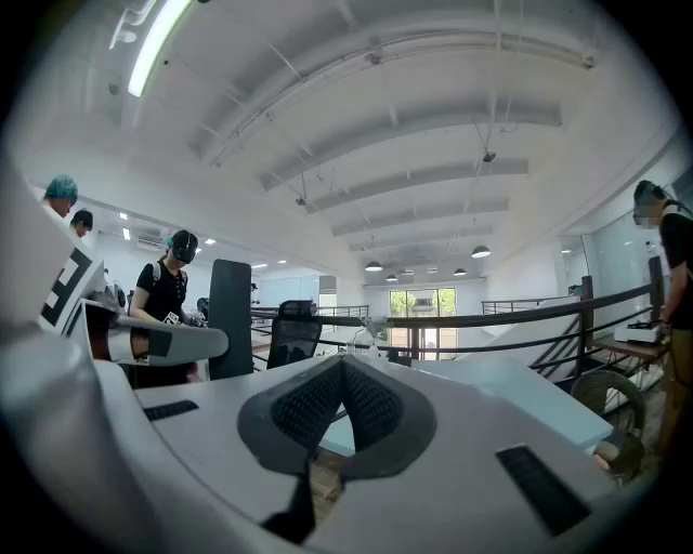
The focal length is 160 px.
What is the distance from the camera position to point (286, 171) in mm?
2849

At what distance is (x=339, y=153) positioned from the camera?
2.397m

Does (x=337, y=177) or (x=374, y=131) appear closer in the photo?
(x=374, y=131)

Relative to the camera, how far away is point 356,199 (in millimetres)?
3798

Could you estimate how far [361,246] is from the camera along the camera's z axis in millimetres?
6436

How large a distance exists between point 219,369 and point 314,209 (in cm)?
474.4

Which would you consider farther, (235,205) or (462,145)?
(235,205)

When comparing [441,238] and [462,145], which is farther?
[441,238]

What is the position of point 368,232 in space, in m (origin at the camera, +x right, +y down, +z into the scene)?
(0.774, -1.489, 5.492)

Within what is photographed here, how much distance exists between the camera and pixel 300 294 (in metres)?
5.980

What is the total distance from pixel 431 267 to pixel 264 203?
6272mm

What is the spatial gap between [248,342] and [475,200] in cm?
515.6

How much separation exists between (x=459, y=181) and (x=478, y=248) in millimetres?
1714

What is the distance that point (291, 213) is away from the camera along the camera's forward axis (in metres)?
4.204

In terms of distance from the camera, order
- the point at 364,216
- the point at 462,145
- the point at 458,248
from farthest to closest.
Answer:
1. the point at 458,248
2. the point at 364,216
3. the point at 462,145

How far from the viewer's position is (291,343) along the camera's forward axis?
1251mm

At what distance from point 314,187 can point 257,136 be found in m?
1.737

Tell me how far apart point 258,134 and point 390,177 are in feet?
8.965

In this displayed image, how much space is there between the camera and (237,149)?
6.401 feet

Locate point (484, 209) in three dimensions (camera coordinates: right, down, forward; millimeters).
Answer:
(3727, -1779, 3456)

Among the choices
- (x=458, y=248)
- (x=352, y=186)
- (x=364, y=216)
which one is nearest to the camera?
(x=352, y=186)

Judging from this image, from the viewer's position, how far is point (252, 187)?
3059 mm

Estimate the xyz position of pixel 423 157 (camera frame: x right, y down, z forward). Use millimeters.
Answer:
(1484, -2255, 2554)
